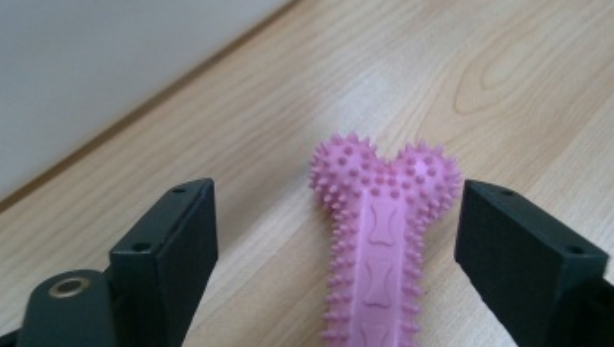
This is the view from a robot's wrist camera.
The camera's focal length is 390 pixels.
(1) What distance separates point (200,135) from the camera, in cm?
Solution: 18.5 cm.
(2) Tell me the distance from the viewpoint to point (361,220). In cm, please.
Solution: 13.8 cm.
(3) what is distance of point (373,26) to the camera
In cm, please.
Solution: 21.5 cm.
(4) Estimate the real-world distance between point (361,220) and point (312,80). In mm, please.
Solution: 90 mm.
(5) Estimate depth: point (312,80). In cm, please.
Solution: 19.9 cm.
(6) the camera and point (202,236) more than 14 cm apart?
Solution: No.
